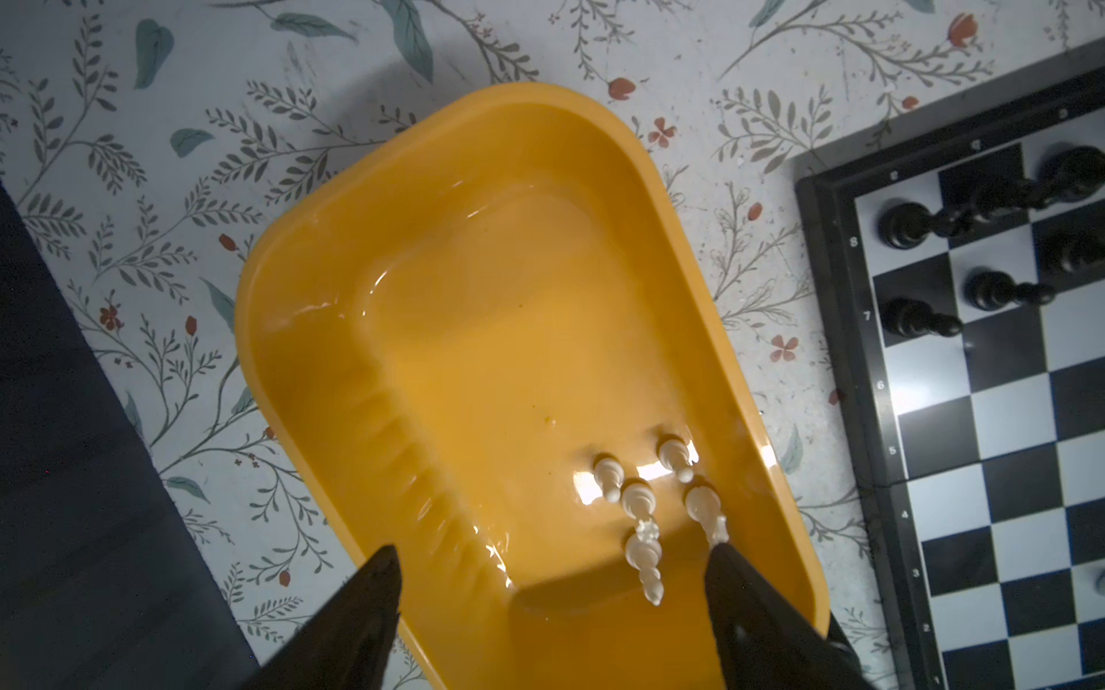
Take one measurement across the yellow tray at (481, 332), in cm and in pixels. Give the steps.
Physical span ≈ 16.3 cm
Opposite edges: (329, 520), (723, 328)
Apparent span = √((723 - 329)² + (520 - 328)²) = 438 px
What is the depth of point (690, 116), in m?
0.18
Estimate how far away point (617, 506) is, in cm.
21.1
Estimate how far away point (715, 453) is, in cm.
19.7
